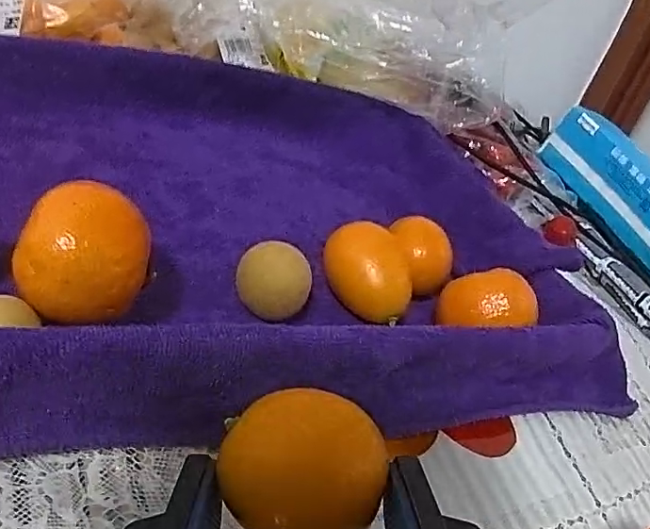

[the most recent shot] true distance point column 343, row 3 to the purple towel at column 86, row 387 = 27.9 cm
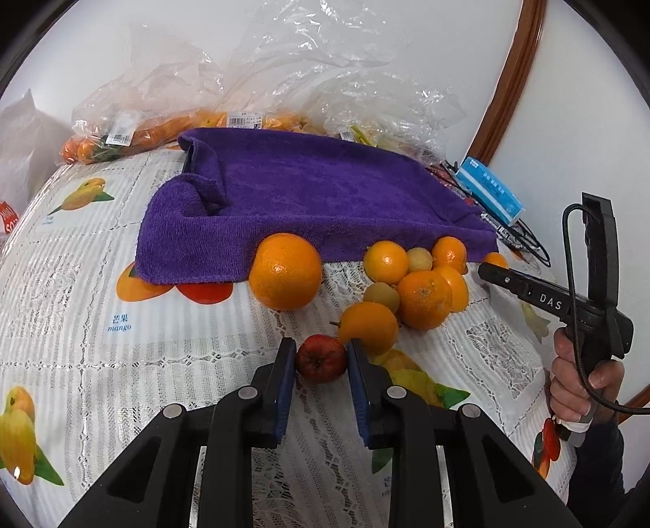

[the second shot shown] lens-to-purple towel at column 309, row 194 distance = 24.2 cm
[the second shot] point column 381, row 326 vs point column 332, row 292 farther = point column 332, row 292
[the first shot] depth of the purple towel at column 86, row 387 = 12.8 cm
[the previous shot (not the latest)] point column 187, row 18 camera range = 31.7 cm
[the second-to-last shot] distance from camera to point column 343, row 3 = 32.4 cm
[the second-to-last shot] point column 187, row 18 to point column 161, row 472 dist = 26.8 cm
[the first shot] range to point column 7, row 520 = 11.6 cm
